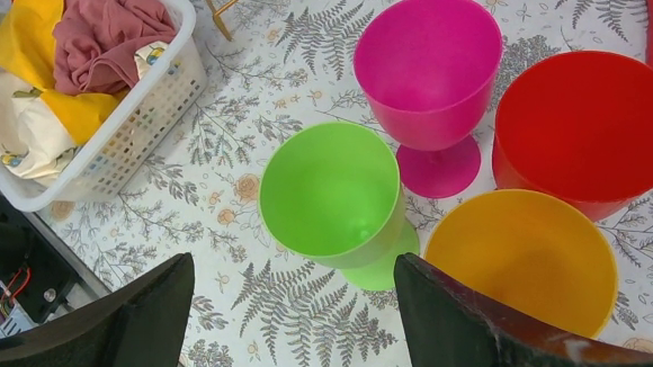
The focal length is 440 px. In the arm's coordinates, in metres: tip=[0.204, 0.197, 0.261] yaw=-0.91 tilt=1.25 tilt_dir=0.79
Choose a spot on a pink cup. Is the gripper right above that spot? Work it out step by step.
Pink cup: at (429, 54)
Going straight down, the gripper lands at: (399, 324)
Error right in the image ≈ 0.050 m
Error up in the image ≈ 0.172 m
Image right, in the arm's axes = (cos(yaw), sin(yaw)) = (cos(-0.91), sin(-0.91)) = (0.614, -0.790)
Image up, in the arm's axes = (-sin(yaw), cos(yaw)) = (0.790, 0.614)
Move = error right × image right + error up × image up = 0.050 × (0.614, -0.790) + 0.172 × (0.790, 0.614) = (0.167, 0.066) m
New position = tip + move = (0.204, 0.197) + (0.167, 0.066) = (0.371, 0.263) m
Distance to move = √(0.167² + 0.066²) = 0.180 m
Lined up (within 0.02 m)? 0.180 ≥ 0.02, so no
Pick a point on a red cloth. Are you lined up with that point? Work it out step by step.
Red cloth: at (114, 17)
Going straight down, the gripper lands at: (399, 324)
Error right in the image ≈ -0.249 m
Error up in the image ≈ 0.302 m
Image right, in the arm's axes = (cos(yaw), sin(yaw)) = (cos(-0.91), sin(-0.91)) = (0.614, -0.790)
Image up, in the arm's axes = (-sin(yaw), cos(yaw)) = (0.790, 0.614)
Move = error right × image right + error up × image up = -0.249 × (0.614, -0.790) + 0.302 × (0.790, 0.614) = (0.086, 0.382) m
New position = tip + move = (0.204, 0.197) + (0.086, 0.382) = (0.290, 0.579) m
Distance to move = √(0.086² + 0.382²) = 0.392 m
Lined up (within 0.02 m)? 0.392 ≥ 0.02, so no
